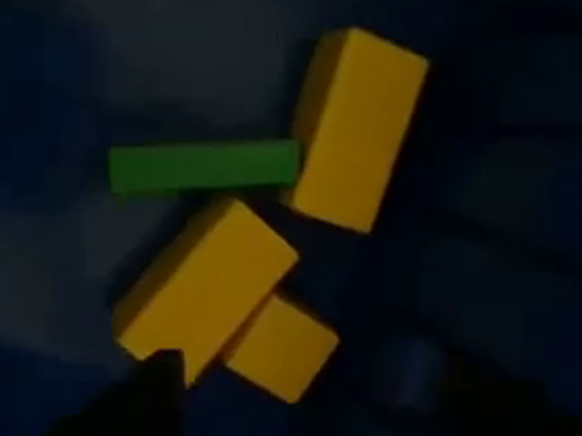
If the arm adds an item to the left end of the row formed by the green block @ (252, 162) and the yellow rectangular toy block @ (363, 80), which one does it go next to, the yellow rectangular toy block @ (363, 80) or the green block @ (252, 162)?
The green block
Compared with the green block @ (252, 162), does the yellow rectangular toy block @ (363, 80) have more room between it and the photo's top edge?
No
To move the view from the yellow rectangular toy block @ (363, 80) over to the green block @ (252, 162), should the camera pan right or left?
Left
